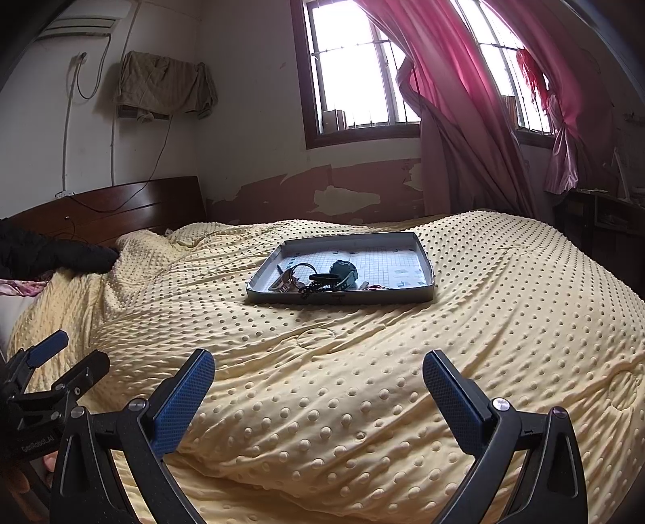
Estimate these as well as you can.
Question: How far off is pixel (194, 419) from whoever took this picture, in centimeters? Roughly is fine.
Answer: 20

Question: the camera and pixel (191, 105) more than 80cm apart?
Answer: yes

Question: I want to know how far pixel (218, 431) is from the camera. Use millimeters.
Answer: 192

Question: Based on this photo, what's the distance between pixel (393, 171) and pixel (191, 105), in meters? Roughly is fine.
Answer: 1.45

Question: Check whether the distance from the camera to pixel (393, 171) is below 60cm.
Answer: no

